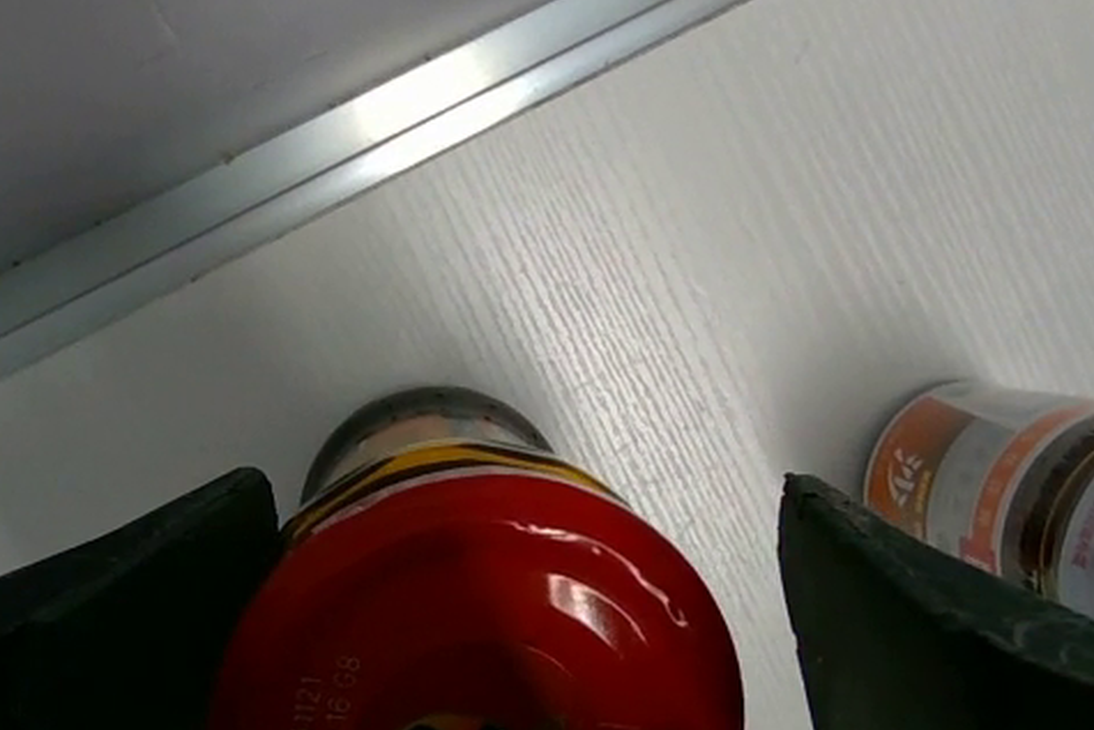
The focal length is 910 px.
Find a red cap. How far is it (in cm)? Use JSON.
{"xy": [477, 717], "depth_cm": 10.4}
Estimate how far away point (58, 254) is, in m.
0.226
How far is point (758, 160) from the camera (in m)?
0.246
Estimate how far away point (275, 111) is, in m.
0.230
